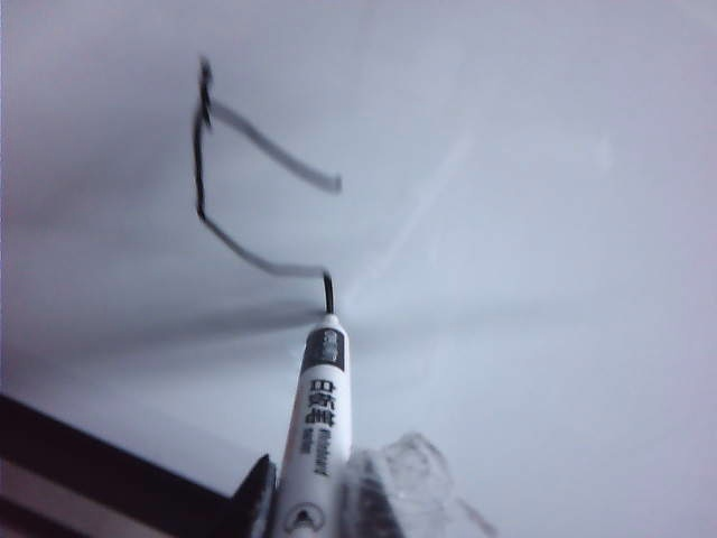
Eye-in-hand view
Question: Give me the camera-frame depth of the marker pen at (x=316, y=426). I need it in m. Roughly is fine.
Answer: 0.12m.

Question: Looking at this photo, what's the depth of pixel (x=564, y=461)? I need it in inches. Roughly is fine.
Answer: 8in.

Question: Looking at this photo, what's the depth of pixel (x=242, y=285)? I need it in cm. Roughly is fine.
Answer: 21cm.

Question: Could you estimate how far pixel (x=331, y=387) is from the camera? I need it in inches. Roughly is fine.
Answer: 5in.

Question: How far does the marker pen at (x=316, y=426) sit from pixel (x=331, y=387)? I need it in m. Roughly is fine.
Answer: 0.02m.

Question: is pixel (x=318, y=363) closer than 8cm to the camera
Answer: Nope.

